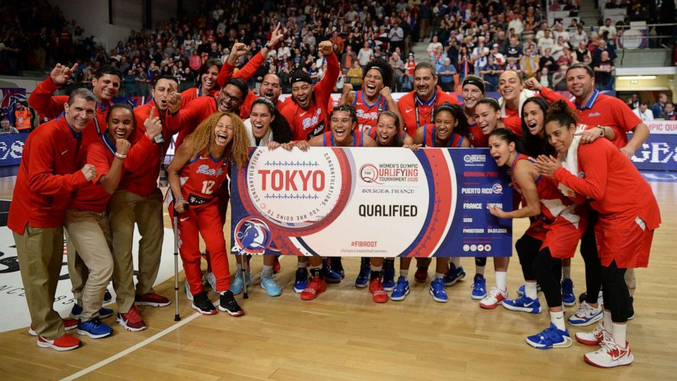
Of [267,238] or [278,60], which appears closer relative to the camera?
[267,238]

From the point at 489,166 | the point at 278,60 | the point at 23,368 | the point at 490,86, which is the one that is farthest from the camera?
the point at 278,60

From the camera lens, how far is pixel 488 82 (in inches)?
506

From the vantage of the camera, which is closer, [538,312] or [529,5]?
[538,312]

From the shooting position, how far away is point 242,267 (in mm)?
4535

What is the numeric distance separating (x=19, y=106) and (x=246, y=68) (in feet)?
47.6

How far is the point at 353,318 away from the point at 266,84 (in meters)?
2.40

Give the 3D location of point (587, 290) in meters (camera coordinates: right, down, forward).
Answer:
(1.99, 0.80, 4.05)

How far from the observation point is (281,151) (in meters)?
4.28

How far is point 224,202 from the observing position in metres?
4.70

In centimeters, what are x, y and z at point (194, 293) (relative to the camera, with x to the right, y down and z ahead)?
(-121, 87, 429)

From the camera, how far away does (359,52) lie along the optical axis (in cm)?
1526

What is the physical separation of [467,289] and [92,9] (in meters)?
23.0

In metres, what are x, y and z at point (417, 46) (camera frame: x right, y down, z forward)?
(2.81, -5.15, 18.12)

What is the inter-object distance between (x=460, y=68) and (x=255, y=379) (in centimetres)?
1247

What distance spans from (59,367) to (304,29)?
55.8 feet

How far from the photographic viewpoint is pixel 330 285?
16.5 feet

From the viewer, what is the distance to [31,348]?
11.7 feet

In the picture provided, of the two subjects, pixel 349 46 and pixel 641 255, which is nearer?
pixel 641 255

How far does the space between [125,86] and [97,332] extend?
1385 centimetres

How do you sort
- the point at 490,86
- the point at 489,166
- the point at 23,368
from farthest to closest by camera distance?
the point at 490,86
the point at 489,166
the point at 23,368

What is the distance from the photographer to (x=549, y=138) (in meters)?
3.53

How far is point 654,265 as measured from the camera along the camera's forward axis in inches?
218
